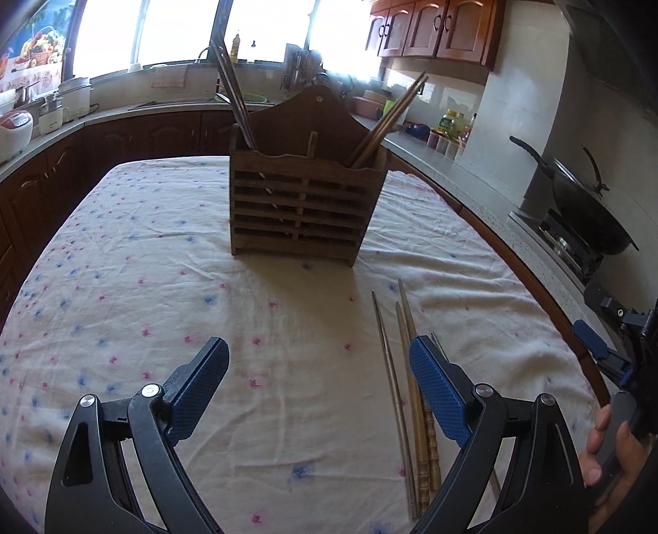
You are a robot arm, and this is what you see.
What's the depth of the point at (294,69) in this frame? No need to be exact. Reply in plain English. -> Roughly 118 cm from the viewpoint.
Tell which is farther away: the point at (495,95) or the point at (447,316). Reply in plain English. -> Farther: the point at (495,95)
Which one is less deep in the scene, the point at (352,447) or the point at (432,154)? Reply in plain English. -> It's the point at (352,447).
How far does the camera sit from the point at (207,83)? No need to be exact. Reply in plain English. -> I'd estimate 122 cm.
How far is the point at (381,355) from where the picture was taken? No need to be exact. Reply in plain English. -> 21 cm or so.
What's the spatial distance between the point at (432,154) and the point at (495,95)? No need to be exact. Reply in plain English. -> I get 39 cm.
